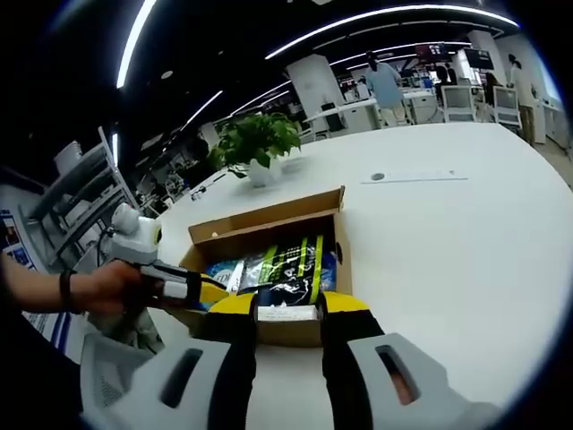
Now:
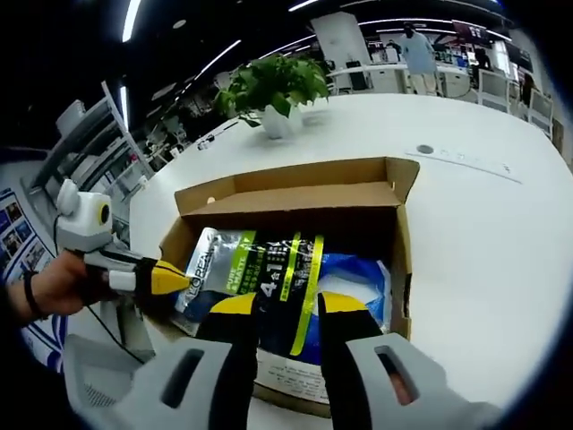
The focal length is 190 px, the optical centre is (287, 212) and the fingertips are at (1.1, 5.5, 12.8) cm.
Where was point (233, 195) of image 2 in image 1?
[230, 231]
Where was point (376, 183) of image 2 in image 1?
[332, 209]
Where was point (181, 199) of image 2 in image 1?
[194, 232]
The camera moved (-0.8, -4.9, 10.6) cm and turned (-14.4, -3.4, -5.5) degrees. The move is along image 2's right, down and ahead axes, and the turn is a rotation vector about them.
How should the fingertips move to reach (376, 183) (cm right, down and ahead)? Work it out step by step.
Match in image 1: (332, 209)
Lens distortion: too large to triangulate
Depth by eye ≈ 25.8 cm
Right of the camera ≈ 13.3 cm
Down from the camera ≈ -4.3 cm
From the fingertips = (right, down, depth) − fingertips = (13.3, -4.3, 25.8) − (1.1, 5.5, 12.8) = (12.2, -9.8, 13.0) cm
Between the fingers? no
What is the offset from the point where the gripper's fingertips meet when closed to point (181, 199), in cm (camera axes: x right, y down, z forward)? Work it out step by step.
Match in image 1: (194, 232)
Lens distortion: large, but it has little effect on this depth
Corrected for the turn = (194, 232) rotated by (14.4, 3.4, 5.5) degrees = (208, 176)
Shift in x = 208 − 181 = 27 px
Pixels from centre = 208 − 287 = -79 px
Depth = (focal length × move right − pixels from centre × move ahead) ÷ shift = (190 × (-0.8) − (-79) × 10.6) ÷ 27 = (-152 − (-837.4)) ÷ 27 = 685.4 ÷ 27 = 25.4 cm
Right of the camera ≈ -16.0 cm
Down from the camera ≈ -1.9 cm
From the fingertips = (right, down, depth) − fingertips = (-16.0, -1.9, 25.4) − (1.1, 5.5, 12.8) = (-17.1, -7.4, 12.6) cm
Between the fingers? no
